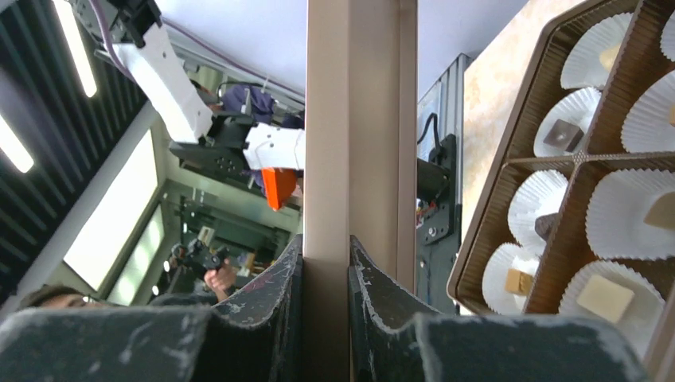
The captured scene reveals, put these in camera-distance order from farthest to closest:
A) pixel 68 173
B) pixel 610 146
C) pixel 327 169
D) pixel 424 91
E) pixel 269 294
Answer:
pixel 68 173, pixel 424 91, pixel 610 146, pixel 327 169, pixel 269 294

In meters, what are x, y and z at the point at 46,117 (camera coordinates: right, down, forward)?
(-2.240, -0.584, 2.616)

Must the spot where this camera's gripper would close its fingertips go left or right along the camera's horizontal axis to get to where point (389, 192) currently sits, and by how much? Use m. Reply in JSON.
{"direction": "right", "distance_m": 0.035}

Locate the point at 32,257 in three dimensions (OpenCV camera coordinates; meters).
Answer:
(-2.923, 0.614, 3.255)

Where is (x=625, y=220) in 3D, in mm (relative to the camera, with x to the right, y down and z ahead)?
(219, 21, 259)

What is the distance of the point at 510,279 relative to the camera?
342 mm

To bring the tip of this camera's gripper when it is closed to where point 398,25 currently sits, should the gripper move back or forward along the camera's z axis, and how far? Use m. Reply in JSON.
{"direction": "forward", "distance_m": 0.079}

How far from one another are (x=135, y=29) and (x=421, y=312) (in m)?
0.47

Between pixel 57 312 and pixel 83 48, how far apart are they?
340.1 cm

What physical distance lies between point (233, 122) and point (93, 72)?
310.3 centimetres

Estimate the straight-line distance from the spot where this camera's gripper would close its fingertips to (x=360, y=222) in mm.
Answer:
29

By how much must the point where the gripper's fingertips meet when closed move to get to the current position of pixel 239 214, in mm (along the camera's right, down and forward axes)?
(-1290, 260, 4410)

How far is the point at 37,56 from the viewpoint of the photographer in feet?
7.46

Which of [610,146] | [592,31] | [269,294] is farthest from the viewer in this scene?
[592,31]

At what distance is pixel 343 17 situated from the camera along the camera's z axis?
0.12 m

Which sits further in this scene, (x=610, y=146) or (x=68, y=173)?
(x=68, y=173)

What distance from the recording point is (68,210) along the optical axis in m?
3.42

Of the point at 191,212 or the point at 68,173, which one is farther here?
the point at 191,212

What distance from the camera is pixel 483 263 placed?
37.0 cm

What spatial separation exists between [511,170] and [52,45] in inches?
121.07

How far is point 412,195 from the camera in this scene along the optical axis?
22.3 centimetres

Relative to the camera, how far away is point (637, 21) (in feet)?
0.92

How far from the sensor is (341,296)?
0.359 ft

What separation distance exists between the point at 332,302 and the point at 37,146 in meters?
3.50

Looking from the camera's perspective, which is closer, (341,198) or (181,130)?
(341,198)

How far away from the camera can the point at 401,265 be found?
0.21 meters

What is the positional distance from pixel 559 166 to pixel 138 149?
4.32m
